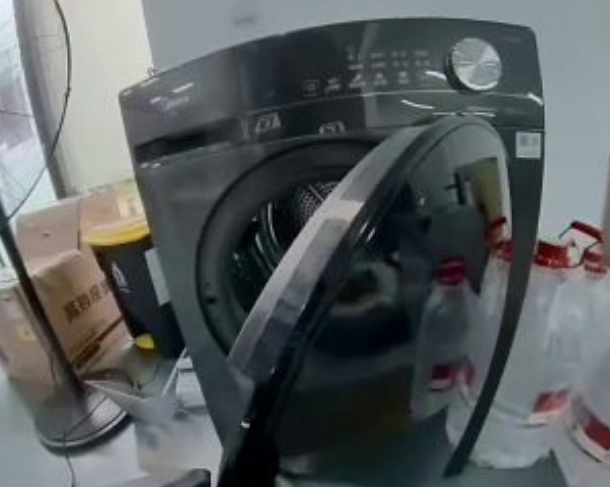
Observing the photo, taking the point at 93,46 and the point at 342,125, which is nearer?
the point at 342,125

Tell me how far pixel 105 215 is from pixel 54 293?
0.484 m

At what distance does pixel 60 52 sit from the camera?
139.3 centimetres

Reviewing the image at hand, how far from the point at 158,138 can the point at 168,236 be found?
163 millimetres

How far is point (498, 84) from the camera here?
36.5 centimetres

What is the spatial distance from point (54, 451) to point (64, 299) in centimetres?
64.4

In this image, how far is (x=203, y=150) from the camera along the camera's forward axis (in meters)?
0.442

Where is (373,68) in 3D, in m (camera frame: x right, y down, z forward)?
(0.089, -0.220, 0.384)

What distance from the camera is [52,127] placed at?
1524 millimetres

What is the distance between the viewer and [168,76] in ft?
1.373

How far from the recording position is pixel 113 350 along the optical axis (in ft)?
4.116

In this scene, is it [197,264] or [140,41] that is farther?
[140,41]

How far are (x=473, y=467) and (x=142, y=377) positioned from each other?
1206 millimetres

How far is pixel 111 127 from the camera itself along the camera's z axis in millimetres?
1530

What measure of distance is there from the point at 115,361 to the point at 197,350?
0.937 m

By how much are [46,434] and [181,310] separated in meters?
0.836

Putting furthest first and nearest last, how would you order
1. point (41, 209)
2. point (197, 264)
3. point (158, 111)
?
point (41, 209), point (197, 264), point (158, 111)

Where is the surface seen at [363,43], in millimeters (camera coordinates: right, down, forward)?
(78, -251, 376)

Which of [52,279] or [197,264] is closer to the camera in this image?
[197,264]

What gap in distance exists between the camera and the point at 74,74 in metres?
1.441

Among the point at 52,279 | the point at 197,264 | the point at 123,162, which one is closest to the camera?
the point at 197,264

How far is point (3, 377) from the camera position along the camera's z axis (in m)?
1.019

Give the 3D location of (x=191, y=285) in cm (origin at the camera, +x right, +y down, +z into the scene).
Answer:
(-20.4, 7.2, 52.9)
